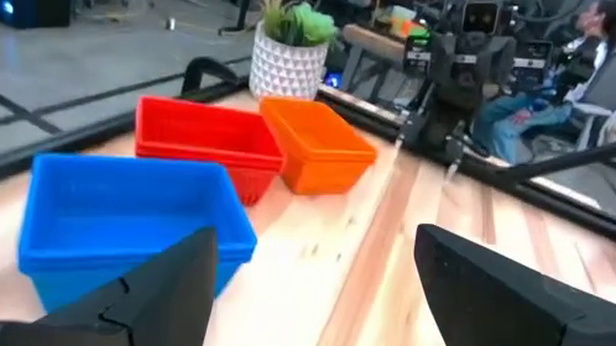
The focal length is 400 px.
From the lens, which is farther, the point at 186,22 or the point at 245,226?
the point at 186,22

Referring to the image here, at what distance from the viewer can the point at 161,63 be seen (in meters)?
3.540

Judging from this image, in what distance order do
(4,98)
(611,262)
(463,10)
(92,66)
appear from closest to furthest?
(463,10)
(611,262)
(4,98)
(92,66)

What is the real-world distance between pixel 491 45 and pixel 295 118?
293 millimetres

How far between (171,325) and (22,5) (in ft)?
13.877

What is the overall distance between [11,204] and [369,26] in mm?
2330

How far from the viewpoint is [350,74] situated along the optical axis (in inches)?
105.08

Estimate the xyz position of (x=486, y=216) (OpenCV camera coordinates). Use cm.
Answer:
(28.3, 7.0, 65.8)

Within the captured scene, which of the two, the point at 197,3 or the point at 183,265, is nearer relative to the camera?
the point at 183,265

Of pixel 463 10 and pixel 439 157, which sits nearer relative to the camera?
pixel 463 10

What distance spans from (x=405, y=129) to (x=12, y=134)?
211.3 centimetres

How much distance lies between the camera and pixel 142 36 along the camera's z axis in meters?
4.012

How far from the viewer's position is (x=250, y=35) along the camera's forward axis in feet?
18.042

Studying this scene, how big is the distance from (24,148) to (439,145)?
68.7cm

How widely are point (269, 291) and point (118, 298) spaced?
12.34 inches

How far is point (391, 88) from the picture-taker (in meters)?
3.618

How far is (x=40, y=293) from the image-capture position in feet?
0.821

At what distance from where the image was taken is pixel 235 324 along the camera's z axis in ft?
1.050

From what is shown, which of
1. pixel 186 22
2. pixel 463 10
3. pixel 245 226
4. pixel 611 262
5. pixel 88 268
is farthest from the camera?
pixel 186 22

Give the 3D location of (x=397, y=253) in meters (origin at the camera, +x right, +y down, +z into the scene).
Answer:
(0.106, 0.097, 0.488)

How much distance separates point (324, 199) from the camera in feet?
1.774

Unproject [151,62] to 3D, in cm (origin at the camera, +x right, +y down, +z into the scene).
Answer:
(-140.7, -99.2, 349.4)

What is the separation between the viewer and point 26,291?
279 mm
